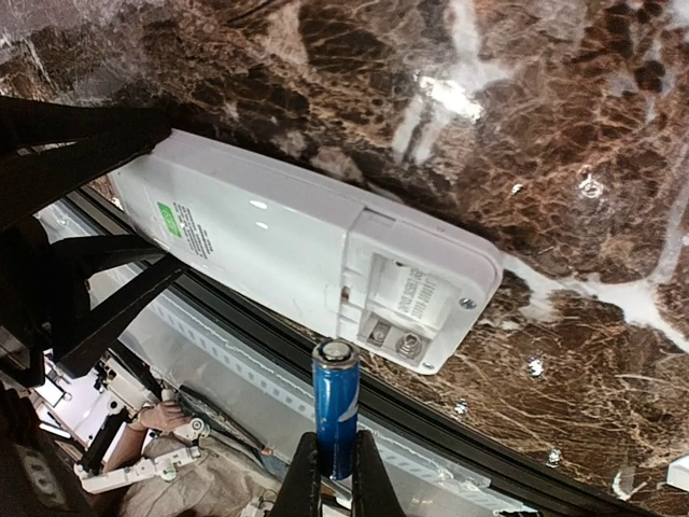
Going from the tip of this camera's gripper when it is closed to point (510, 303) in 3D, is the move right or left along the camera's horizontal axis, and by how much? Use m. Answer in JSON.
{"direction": "right", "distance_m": 0.048}

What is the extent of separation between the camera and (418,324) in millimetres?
100

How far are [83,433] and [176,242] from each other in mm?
3467

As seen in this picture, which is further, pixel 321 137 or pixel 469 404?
pixel 469 404

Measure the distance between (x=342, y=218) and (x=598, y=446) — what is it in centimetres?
15.0

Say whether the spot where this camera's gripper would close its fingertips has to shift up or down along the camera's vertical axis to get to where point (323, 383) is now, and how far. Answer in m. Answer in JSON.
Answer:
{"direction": "up", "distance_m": 0.025}

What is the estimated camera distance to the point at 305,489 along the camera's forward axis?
0.065m

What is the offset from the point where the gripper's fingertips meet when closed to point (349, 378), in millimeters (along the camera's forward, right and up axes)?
(-19, 3, 27)

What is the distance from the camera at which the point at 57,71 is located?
4.75 inches

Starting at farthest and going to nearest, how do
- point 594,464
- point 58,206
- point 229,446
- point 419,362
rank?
point 229,446
point 58,206
point 594,464
point 419,362

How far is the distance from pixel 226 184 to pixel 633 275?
10.2 cm

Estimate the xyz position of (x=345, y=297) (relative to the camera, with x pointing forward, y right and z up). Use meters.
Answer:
(0.099, 0.003, -0.010)

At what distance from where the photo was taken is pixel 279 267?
0.103m

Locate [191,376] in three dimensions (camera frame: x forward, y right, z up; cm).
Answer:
(40.8, -17.3, -14.2)

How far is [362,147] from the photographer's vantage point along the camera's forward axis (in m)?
0.083

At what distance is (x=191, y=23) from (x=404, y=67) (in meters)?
0.058

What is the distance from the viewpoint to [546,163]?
0.206 ft

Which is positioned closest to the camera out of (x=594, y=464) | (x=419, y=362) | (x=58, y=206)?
(x=419, y=362)

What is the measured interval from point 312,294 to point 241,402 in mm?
302

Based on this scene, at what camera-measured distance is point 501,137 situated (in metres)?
0.065

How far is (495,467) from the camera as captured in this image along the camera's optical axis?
18.2cm

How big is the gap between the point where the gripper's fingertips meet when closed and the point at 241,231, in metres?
0.065

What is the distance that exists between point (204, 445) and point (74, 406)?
2558 mm

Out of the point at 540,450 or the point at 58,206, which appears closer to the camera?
the point at 540,450

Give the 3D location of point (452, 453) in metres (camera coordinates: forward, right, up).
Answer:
(0.196, 0.072, -0.119)

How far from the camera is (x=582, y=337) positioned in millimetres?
87
